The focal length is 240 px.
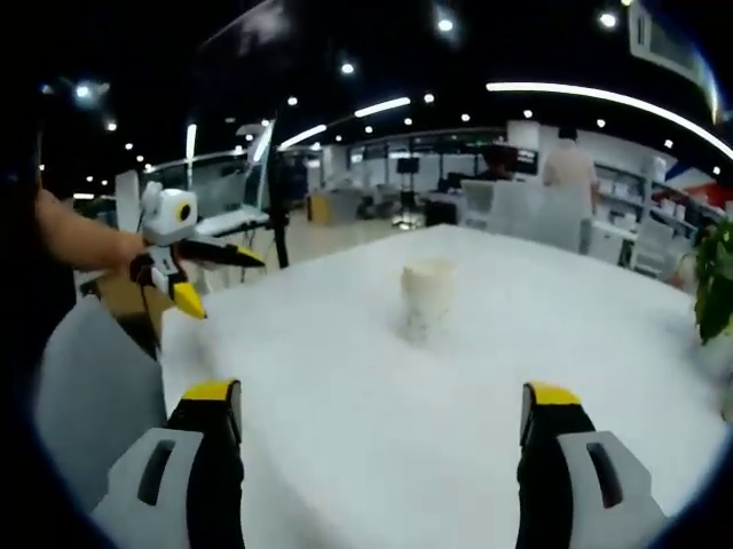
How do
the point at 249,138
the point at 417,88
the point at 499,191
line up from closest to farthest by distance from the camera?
1. the point at 499,191
2. the point at 417,88
3. the point at 249,138

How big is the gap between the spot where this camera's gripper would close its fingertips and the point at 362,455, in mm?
119

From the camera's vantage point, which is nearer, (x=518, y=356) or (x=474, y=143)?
(x=518, y=356)

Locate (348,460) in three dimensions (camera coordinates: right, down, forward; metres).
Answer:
(-0.026, 0.163, 0.171)

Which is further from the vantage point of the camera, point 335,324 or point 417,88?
point 417,88

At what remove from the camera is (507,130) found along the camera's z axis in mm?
3868

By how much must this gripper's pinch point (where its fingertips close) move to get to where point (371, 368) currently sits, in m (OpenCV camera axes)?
(-0.019, 0.058, 0.163)

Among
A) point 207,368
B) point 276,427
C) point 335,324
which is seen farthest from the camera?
point 335,324

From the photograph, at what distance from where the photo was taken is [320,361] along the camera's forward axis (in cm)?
30.0

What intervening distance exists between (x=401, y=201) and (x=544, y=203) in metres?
4.947

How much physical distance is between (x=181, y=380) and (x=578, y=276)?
0.942m

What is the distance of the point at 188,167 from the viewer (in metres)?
4.126

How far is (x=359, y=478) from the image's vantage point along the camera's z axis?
0.154m

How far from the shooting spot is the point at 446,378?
268 mm

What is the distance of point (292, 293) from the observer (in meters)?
0.493

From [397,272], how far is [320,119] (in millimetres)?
5651

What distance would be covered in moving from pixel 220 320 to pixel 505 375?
1.568ft

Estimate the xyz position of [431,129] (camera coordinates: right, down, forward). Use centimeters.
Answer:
(122.3, -343.4, 476.0)

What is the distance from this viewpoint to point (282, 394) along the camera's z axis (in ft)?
0.801

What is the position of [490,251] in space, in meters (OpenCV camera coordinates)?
(0.383, -0.093, 0.762)

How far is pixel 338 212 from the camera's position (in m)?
5.338

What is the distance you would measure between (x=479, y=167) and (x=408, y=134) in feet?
5.917

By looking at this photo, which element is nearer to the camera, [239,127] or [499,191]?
[499,191]

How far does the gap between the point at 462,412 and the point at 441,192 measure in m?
4.961

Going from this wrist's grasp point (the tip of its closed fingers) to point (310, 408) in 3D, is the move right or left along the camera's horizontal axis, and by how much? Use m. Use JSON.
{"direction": "left", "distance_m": 0.083}

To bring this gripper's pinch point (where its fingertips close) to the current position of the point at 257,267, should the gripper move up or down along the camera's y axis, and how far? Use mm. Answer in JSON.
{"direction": "up", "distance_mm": 73}

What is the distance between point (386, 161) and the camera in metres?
5.274
